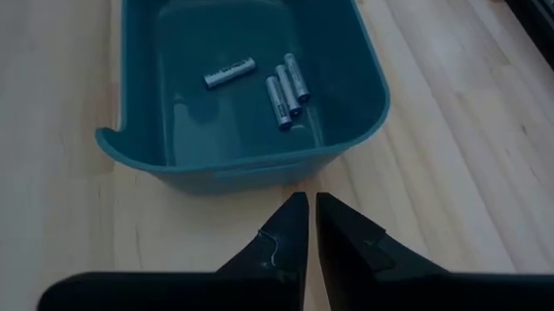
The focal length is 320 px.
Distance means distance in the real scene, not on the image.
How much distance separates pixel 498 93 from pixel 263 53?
207mm

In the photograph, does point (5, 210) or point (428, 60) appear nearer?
point (5, 210)

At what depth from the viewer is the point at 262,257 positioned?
0.06 m

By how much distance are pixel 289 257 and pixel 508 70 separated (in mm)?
319

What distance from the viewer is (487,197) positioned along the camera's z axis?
0.760ft

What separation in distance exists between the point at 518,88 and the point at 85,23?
378 millimetres

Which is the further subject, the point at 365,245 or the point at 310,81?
the point at 310,81

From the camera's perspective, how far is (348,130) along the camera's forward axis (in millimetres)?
198

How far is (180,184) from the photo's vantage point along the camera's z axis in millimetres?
174

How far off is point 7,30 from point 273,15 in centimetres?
21.5

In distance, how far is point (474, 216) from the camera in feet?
0.74

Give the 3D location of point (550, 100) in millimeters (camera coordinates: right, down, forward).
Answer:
(241, -48, 275)

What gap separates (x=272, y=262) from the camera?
61 millimetres

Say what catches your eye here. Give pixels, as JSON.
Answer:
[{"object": "teal bin", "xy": [246, 158]}]

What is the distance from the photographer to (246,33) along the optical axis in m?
0.27

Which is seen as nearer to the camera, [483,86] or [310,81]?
[310,81]

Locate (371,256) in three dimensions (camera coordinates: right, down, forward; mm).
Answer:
(19, 20, 64)

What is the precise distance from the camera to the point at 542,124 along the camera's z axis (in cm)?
26.3
